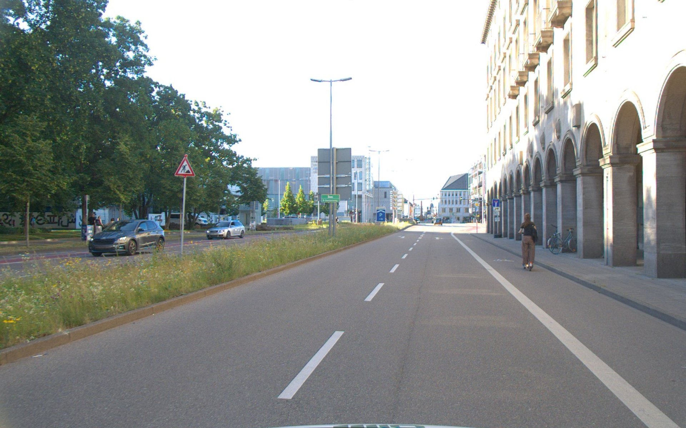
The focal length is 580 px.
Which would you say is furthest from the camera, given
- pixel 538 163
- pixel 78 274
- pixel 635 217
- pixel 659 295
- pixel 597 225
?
pixel 538 163

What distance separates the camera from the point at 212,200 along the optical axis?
190ft

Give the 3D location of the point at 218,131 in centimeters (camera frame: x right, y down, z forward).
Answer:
(-1509, -871, 6686)

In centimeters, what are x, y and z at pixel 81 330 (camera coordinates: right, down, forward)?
(-318, 137, 689)

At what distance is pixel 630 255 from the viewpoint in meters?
17.8

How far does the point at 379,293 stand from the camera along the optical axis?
11.7 meters

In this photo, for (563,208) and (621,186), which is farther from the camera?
(563,208)

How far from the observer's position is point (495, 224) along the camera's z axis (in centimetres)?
5398

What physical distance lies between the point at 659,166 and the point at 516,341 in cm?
937

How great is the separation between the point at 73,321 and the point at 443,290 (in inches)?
298

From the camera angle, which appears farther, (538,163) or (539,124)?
(539,124)

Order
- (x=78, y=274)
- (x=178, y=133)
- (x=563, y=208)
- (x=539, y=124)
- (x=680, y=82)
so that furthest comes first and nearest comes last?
(x=178, y=133)
(x=539, y=124)
(x=563, y=208)
(x=680, y=82)
(x=78, y=274)

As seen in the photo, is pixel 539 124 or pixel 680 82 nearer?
pixel 680 82

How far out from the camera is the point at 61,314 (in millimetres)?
7293

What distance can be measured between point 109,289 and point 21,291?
123 cm

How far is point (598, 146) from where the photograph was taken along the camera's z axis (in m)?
21.3

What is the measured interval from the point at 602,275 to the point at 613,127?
5.17 m

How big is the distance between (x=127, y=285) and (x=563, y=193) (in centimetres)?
2086

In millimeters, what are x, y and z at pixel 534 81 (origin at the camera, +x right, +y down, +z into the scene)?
(10234, -6791, 31752)

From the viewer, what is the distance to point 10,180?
1194 inches

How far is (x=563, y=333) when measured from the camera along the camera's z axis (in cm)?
796

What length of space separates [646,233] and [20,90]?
30910 millimetres

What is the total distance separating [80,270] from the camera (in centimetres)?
963
